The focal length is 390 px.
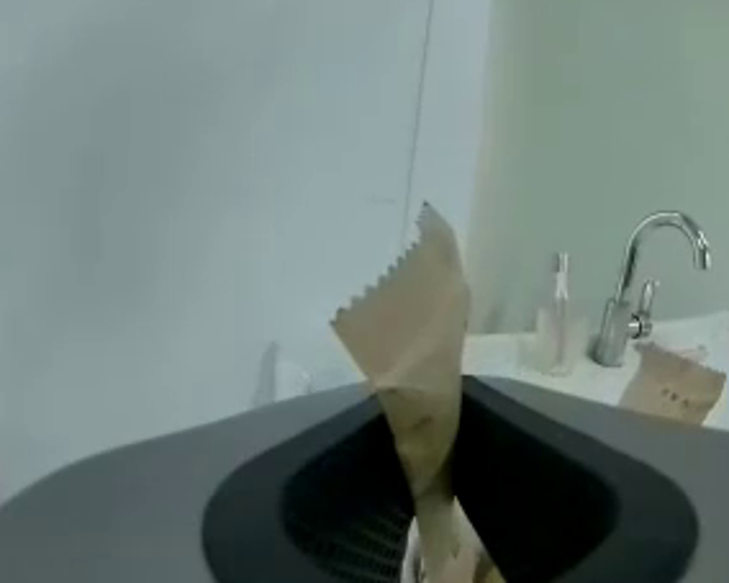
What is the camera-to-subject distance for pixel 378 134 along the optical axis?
19.66 inches

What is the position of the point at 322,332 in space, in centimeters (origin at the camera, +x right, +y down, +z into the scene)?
(-5.9, 5.7, 55.5)

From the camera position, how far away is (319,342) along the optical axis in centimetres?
55.7

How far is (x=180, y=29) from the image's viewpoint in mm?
436

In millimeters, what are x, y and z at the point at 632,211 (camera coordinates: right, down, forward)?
(638, -165, 774)

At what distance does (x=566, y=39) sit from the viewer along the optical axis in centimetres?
65.3

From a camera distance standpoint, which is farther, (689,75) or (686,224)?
(689,75)

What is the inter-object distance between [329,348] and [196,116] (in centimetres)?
36.0

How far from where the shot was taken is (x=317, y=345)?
0.557m

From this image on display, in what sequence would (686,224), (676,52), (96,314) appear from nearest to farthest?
(686,224) < (96,314) < (676,52)

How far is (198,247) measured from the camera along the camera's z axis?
51.0cm

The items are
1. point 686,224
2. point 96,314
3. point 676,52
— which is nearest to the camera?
point 686,224

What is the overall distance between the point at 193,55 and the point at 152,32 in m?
0.073

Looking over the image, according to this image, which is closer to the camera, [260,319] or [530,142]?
[260,319]

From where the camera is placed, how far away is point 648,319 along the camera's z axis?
57.7 centimetres

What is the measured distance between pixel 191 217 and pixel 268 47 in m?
0.249

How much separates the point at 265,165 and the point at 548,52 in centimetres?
64.4

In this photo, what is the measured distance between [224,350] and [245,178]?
235 millimetres

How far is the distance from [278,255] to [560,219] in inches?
23.09

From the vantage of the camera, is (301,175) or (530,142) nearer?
(301,175)

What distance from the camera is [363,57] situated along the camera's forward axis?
0.471m

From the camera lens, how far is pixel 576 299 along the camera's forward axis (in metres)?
0.799

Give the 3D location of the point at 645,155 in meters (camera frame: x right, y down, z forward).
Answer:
(0.684, -0.306, 0.746)
